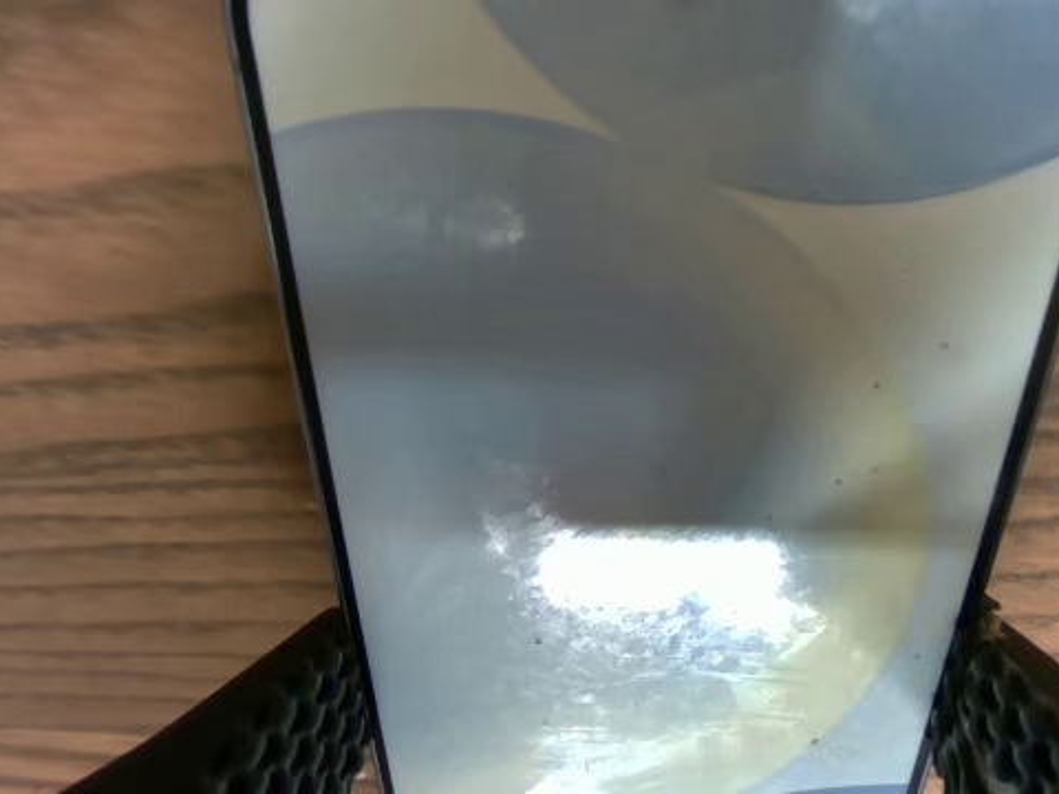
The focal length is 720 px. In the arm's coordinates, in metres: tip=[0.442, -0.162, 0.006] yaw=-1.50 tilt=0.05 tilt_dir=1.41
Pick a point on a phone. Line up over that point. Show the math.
Phone: at (678, 230)
Spot straight below the gripper: (626, 651)
Gap right in the image ~ 0.004 m
Gap up in the image ~ 0.057 m
Image right, in the arm's axes = (cos(yaw), sin(yaw)) = (cos(-1.50), sin(-1.50)) = (0.071, -0.997)
Image up, in the arm's axes = (-sin(yaw), cos(yaw)) = (0.997, 0.071)
Move = gap right * image right + gap up * image up = 0.004 * (0.071, -0.997) + 0.057 * (0.997, 0.071) = (0.057, 0.000) m
New position = tip + move = (0.442, -0.162) + (0.057, 0.000) = (0.499, -0.162) m
Distance to move = sqrt(0.057**2 + 0.000**2) = 0.057 m
Already lined up (within 0.02 m)? 0.057 >= 0.02, so no
